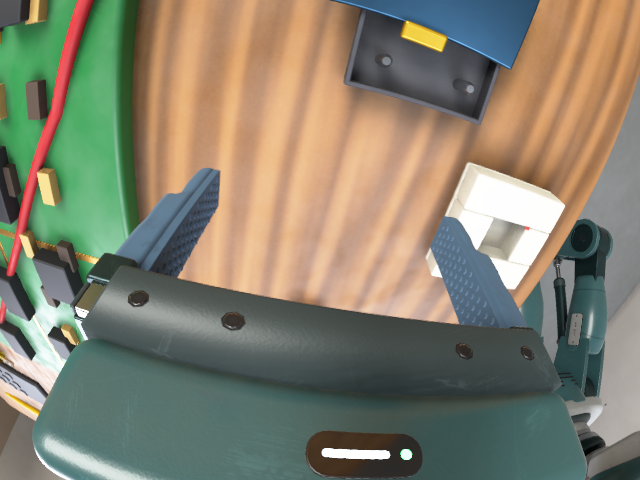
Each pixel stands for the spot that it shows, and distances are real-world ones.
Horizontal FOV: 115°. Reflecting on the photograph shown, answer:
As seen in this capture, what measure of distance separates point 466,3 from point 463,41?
0.076 ft

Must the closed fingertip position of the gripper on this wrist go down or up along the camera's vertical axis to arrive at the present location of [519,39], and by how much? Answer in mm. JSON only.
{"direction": "up", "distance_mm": 103}

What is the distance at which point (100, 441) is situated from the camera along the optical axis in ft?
0.106

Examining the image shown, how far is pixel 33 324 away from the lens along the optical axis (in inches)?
12.91

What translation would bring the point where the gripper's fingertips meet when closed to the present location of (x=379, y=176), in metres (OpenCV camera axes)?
(0.036, -0.030, 0.068)

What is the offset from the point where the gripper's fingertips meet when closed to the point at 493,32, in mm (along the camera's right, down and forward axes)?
(93, -104, -16)

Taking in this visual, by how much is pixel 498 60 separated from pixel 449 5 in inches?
1.74

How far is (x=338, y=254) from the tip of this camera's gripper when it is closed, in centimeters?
11.2

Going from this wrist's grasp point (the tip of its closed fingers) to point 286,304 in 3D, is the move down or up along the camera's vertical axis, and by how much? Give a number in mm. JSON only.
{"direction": "down", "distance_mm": 28}

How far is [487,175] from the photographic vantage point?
19.1cm

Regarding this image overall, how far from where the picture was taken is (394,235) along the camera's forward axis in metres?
0.248

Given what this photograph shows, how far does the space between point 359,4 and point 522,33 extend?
9.8cm

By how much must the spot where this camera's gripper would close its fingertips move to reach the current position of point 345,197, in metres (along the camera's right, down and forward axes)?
(0.013, -0.016, 0.079)

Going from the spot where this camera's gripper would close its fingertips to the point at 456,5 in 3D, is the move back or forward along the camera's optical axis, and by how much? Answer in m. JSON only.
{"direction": "back", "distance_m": 0.023}

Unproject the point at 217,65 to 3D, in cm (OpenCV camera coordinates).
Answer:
(-6.7, -11.3, 17.8)

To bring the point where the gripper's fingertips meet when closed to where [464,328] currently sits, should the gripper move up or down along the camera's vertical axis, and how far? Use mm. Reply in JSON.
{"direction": "down", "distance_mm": 36}

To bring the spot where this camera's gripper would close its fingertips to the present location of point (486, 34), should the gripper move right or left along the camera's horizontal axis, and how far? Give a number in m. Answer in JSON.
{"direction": "right", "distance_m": 0.089}

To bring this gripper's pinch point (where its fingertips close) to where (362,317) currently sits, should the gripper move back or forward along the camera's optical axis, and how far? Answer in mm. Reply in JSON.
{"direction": "back", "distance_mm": 85}

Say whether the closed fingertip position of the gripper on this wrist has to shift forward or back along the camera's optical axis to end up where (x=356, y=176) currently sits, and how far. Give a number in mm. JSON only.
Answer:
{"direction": "forward", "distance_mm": 69}

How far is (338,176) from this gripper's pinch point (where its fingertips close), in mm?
76
